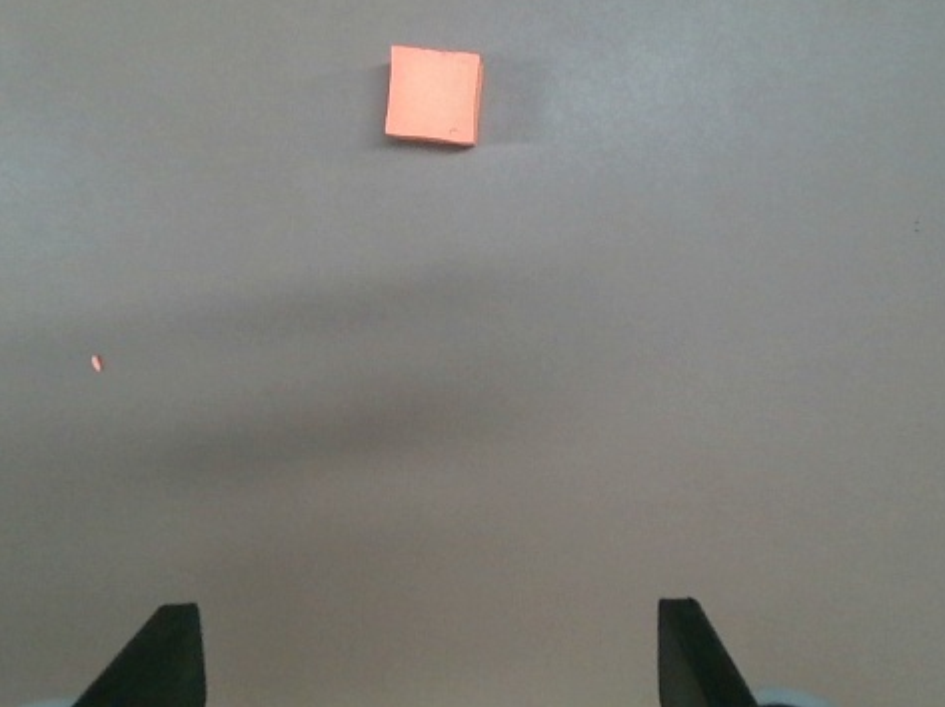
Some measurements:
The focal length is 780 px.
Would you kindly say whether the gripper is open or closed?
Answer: The gripper is open.
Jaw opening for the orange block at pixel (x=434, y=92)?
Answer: 65 mm.
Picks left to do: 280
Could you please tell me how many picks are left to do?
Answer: 280 picks
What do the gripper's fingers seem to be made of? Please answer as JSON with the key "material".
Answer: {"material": "plastic or rubber"}
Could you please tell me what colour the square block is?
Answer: The square block is orange.
